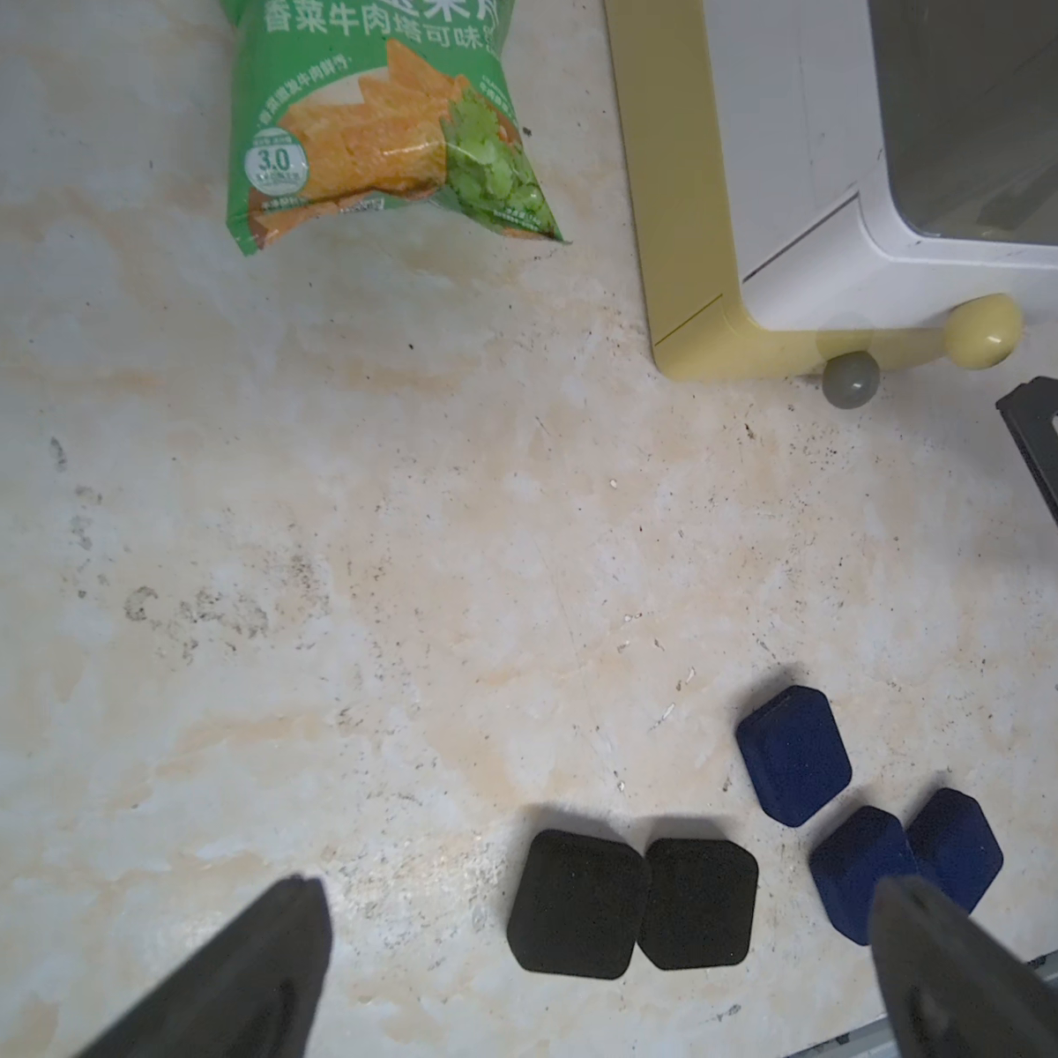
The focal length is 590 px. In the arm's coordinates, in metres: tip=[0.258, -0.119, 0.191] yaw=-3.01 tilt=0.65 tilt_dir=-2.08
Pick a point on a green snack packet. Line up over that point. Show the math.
Green snack packet: pixel (370, 90)
Going straight down, the gripper lands at: (411, 700)
Error right in the image ≈ -0.024 m
Error up in the image ≈ 0.209 m
Image right, in the arm's axes = (cos(yaw), sin(yaw)) = (cos(-3.01), sin(-3.01)) = (-0.991, -0.131)
Image up, in the arm's axes = (-sin(yaw), cos(yaw)) = (0.131, -0.991)
Move = error right × image right + error up × image up = -0.024 × (-0.991, -0.131) + 0.209 × (0.131, -0.991) = (0.051, -0.204) m
Goal = tip + move = (0.258, -0.119) + (0.051, -0.204) = (0.309, -0.323) m
Distance to move = √(0.051² + (-0.204)²) = 0.210 m
Lined up before moving (within 0.02 m)? 0.210 ≥ 0.02, so no
